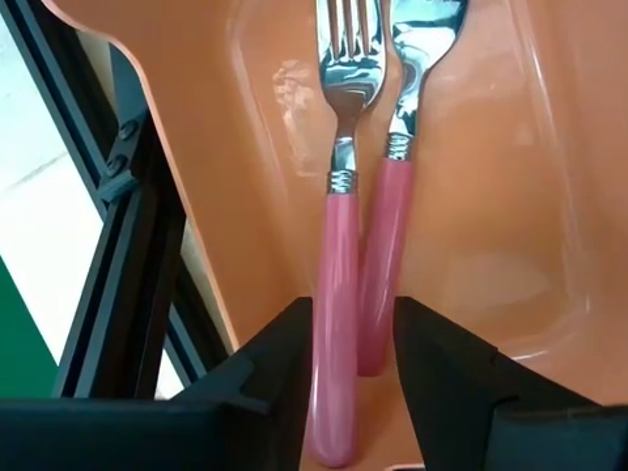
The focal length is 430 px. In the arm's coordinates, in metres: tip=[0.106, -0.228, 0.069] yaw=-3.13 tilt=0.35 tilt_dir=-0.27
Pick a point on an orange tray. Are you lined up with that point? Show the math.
Orange tray: at (623, 196)
Going straight down, the gripper lands at: (392, 248)
Error right in the image ≈ 0.075 m
Error up in the image ≈ 0.024 m
Image right, in the arm's axes = (cos(yaw), sin(yaw)) = (cos(-3.13), sin(-3.13)) = (-1.000, -0.012)
Image up, in the arm's axes = (-sin(yaw), cos(yaw)) = (0.012, -1.000)
Move = error right × image right + error up × image up = 0.075 × (-1.000, -0.012) + 0.024 × (0.012, -1.000) = (-0.075, -0.025) m
Target = tip + move = (0.106, -0.228) + (-0.075, -0.025) = (0.031, -0.253) m
Distance to move = √((-0.075)² + (-0.025)²) = 0.079 m
Lined up (within 0.02 m)? 0.079 ≥ 0.02, so no
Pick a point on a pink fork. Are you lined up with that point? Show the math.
Pink fork: at (338, 196)
Going straight down, the gripper lands at: (392, 248)
Error right in the image ≈ -0.019 m
Error up in the image ≈ 0.021 m
Image right, in the arm's axes = (cos(yaw), sin(yaw)) = (cos(-3.13), sin(-3.13)) = (-1.000, -0.012)
Image up, in the arm's axes = (-sin(yaw), cos(yaw)) = (0.012, -1.000)
Move = error right × image right + error up × image up = -0.019 × (-1.000, -0.012) + 0.021 × (0.012, -1.000) = (0.019, -0.021) m
Target = tip + move = (0.106, -0.228) + (0.019, -0.021) = (0.125, -0.249) m
Distance to move = √(0.019² + (-0.021)²) = 0.028 m
Lined up (within 0.02 m)? 0.028 ≥ 0.02, so no
